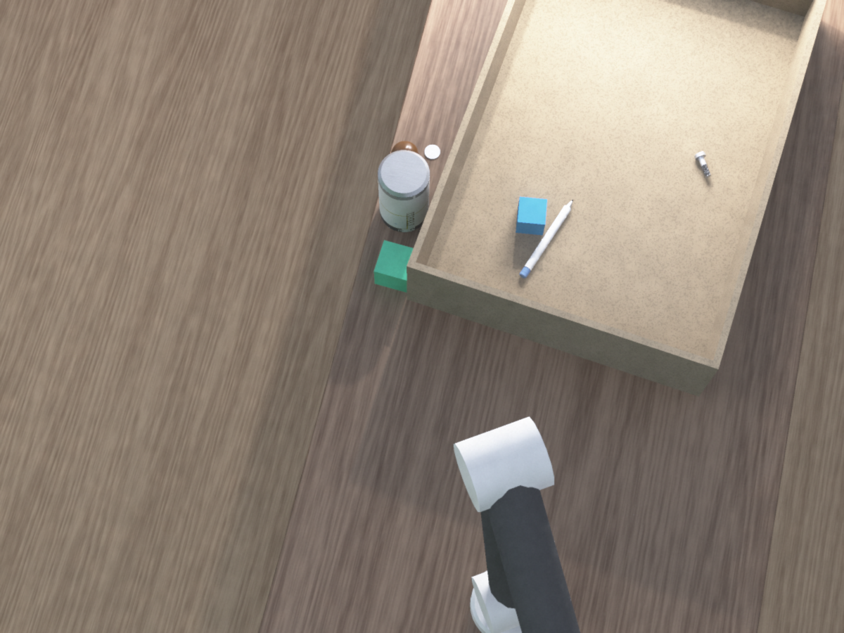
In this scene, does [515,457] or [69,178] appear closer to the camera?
[515,457]

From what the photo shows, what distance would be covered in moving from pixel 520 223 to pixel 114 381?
1.16 m

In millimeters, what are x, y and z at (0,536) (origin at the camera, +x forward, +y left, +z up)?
(2594, 789, -411)

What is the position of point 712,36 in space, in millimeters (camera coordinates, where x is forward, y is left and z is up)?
(1960, -411, 395)

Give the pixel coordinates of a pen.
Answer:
(546, 240)

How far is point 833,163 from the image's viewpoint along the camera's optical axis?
2.86 meters

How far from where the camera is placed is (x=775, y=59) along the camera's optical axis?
6.395 feet

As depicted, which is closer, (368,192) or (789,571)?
(789,571)

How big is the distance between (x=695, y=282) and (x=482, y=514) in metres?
0.58

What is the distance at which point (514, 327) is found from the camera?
5.861ft

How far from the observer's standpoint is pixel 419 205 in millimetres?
1788

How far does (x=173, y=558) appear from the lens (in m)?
2.58

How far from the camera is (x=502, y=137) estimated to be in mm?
1905

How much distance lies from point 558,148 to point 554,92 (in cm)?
8.6

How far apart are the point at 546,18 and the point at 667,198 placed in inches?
12.56

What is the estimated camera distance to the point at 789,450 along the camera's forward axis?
2661 mm

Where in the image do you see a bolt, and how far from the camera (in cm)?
[702, 163], 188.3 cm

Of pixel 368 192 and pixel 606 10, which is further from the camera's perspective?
pixel 368 192

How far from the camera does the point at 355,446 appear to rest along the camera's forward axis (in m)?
1.76
